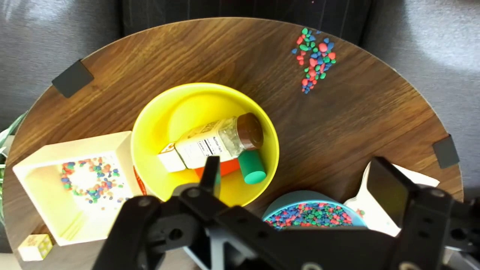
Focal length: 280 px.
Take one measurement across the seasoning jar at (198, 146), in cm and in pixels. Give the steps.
Physical size ≈ 14.3 cm
Edges: (159, 157), (262, 130)
Size in pixels = sqrt((262 - 159)^2 + (157 - 130)^2) = 106 px
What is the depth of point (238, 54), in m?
0.344
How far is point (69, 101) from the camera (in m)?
0.369
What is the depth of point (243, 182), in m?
0.371
